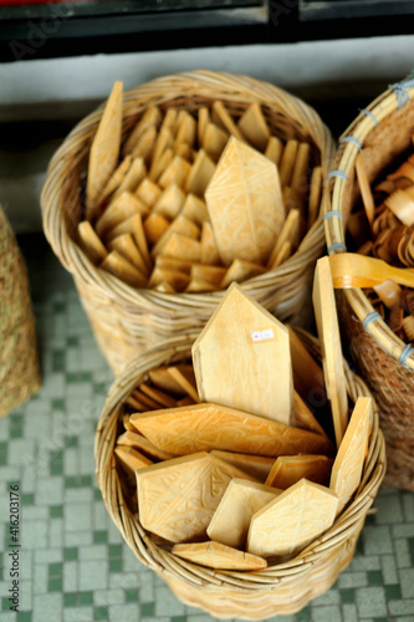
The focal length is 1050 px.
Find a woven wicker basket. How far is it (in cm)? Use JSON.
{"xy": [151, 307], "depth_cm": 134.6}
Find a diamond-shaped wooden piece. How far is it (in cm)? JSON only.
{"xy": [245, 358], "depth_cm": 124.0}
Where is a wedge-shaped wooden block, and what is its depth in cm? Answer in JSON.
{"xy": [224, 431], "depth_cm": 127.1}
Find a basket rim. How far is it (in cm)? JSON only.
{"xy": [194, 570], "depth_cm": 119.9}
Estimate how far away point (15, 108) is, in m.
1.754
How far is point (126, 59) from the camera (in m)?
1.676
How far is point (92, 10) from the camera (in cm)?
159.2
